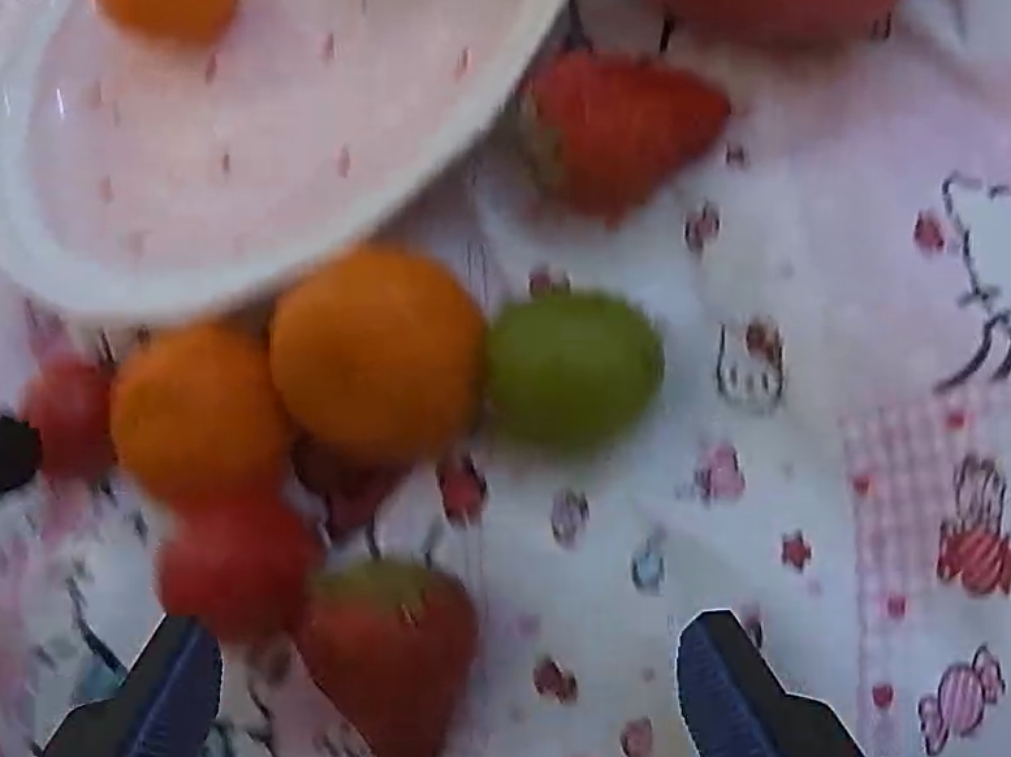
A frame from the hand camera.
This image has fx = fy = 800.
(1) To shift a zoomed-in viewing window from the green fruit seen at (574, 364) over to the green cap seen at (388, 587), would the window move right or left?
Solution: left
(2) If you read the image row by row starting at the top edge, which of the green fruit seen at (574, 364) or the green cap seen at (388, 587) comes up first?
Solution: the green fruit
(3) If the arm must grab whichever item is horizontally nearer the left edge of the image, which does it take, the green cap seen at (388, 587) or the green fruit seen at (574, 364)?
Solution: the green cap
